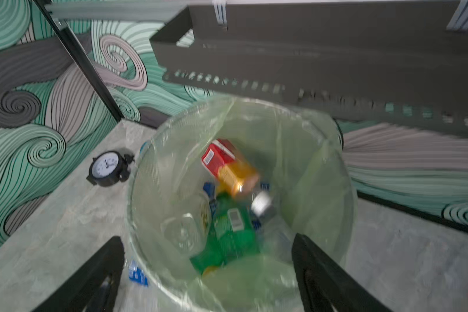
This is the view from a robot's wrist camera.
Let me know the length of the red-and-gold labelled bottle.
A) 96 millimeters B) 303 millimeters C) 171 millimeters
A)

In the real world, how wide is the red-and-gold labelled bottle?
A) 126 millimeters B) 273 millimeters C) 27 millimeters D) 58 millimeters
D)

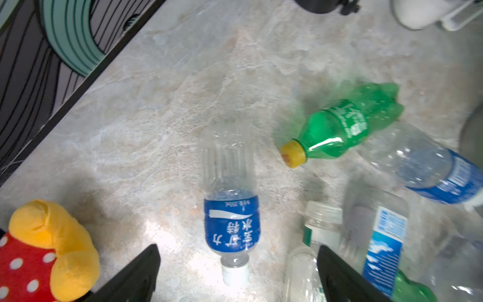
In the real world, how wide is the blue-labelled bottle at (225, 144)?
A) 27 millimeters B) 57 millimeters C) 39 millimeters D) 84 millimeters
B)

